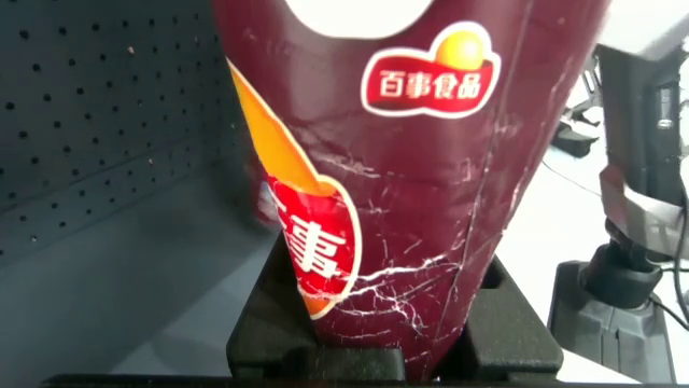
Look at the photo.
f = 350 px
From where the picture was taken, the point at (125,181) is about 37.4 cm away.
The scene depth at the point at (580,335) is 39.4 cm.
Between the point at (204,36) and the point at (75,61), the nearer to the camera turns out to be the point at (75,61).
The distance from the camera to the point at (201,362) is 28.1 cm.
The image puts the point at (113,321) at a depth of 29.0 cm.
